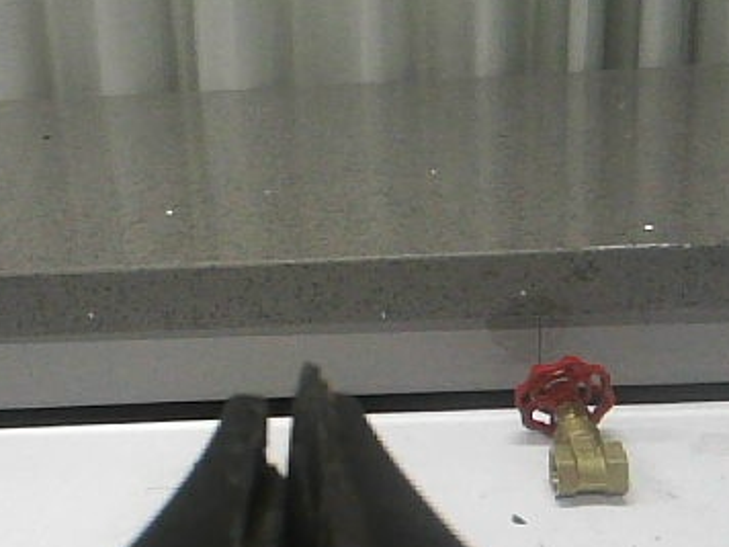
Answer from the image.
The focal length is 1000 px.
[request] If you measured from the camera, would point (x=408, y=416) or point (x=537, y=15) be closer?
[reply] point (x=408, y=416)
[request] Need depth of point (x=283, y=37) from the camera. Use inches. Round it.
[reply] 48
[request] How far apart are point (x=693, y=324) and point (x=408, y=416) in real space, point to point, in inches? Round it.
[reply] 7
